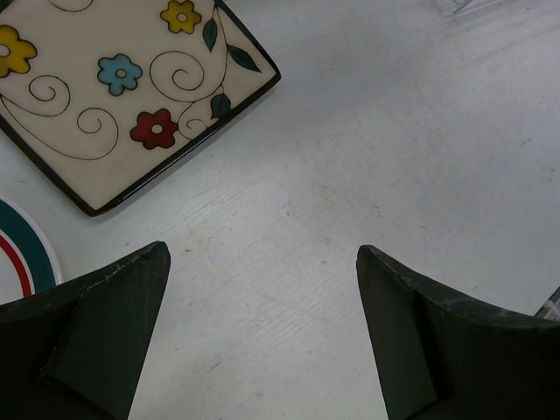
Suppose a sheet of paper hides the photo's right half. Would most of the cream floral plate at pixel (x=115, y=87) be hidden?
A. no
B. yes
A
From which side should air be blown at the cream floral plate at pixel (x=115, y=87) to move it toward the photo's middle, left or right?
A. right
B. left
B
